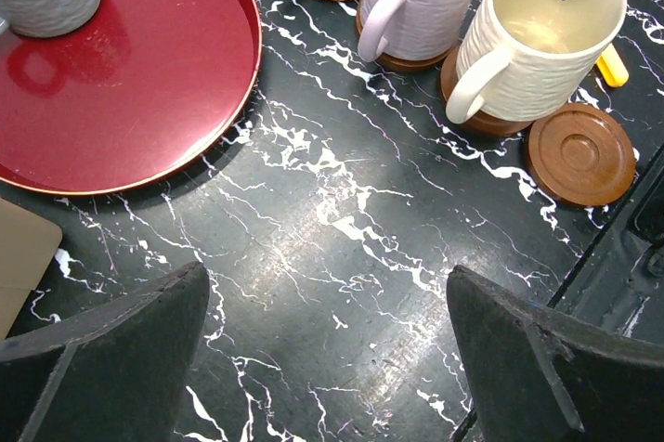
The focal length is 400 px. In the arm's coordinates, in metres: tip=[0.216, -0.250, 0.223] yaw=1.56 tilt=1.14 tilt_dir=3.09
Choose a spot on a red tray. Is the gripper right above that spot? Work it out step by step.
Red tray: at (86, 110)
Spot straight below the gripper: (307, 306)
Gap right in the picture ≈ -0.212 m
Gap up in the picture ≈ 0.179 m
Picture right, in the arm's axes = (cos(yaw), sin(yaw)) = (cos(1.56), sin(1.56)) = (0.011, 1.000)
Picture up, in the arm's axes = (-sin(yaw), cos(yaw)) = (-1.000, 0.011)
Move = gap right × picture right + gap up × picture up = -0.212 × (0.011, 1.000) + 0.179 × (-1.000, 0.011) = (-0.181, -0.210) m
Target = tip + move = (0.216, -0.250) + (-0.181, -0.210) = (0.035, -0.460) m
Length of the move = √((-0.181)² + (-0.210)²) = 0.277 m
Lined up (within 0.02 m)? 0.277 ≥ 0.02, so no
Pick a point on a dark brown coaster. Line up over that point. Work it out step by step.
Dark brown coaster: at (488, 126)
Spot straight below the gripper: (307, 306)
Gap right in the picture ≈ 0.166 m
Gap up in the picture ≈ 0.167 m
Picture right, in the arm's axes = (cos(yaw), sin(yaw)) = (cos(1.56), sin(1.56)) = (0.011, 1.000)
Picture up, in the arm's axes = (-sin(yaw), cos(yaw)) = (-1.000, 0.011)
Move = gap right × picture right + gap up × picture up = 0.166 × (0.011, 1.000) + 0.167 × (-1.000, 0.011) = (-0.165, 0.168) m
Target = tip + move = (0.216, -0.250) + (-0.165, 0.168) = (0.051, -0.082) m
Length of the move = √((-0.165)² + 0.168²) = 0.235 m
Lined up to begin with (within 0.02 m)? 0.235 ≥ 0.02, so no
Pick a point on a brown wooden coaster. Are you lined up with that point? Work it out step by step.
Brown wooden coaster: at (579, 153)
Spot straight below the gripper: (307, 306)
Gap right in the picture ≈ 0.266 m
Gap up in the picture ≈ 0.151 m
Picture right, in the arm's axes = (cos(yaw), sin(yaw)) = (cos(1.56), sin(1.56)) = (0.011, 1.000)
Picture up, in the arm's axes = (-sin(yaw), cos(yaw)) = (-1.000, 0.011)
Move = gap right × picture right + gap up × picture up = 0.266 × (0.011, 1.000) + 0.151 × (-1.000, 0.011) = (-0.148, 0.268) m
Target = tip + move = (0.216, -0.250) + (-0.148, 0.268) = (0.068, 0.018) m
Length of the move = √((-0.148)² + 0.268²) = 0.306 m
Lined up (within 0.02 m)? 0.306 ≥ 0.02, so no
